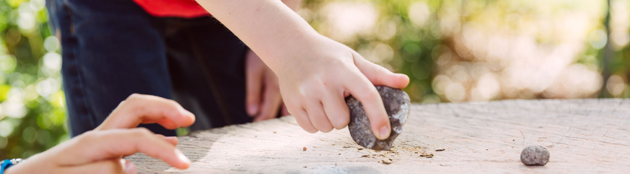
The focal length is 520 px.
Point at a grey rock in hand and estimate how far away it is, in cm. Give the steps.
Location: (393, 111)
Opposite edges: (352, 138), (408, 95)
Apparent size = sqrt((408 - 352)^2 + (138 - 95)^2) = 71 px
True size: about 6.3 cm
Distance = focal length * true size / apparent size = 520 * 6.3 / 71 = 46.1 cm
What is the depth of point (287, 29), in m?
0.466
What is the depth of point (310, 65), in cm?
44.8
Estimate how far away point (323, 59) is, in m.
0.447
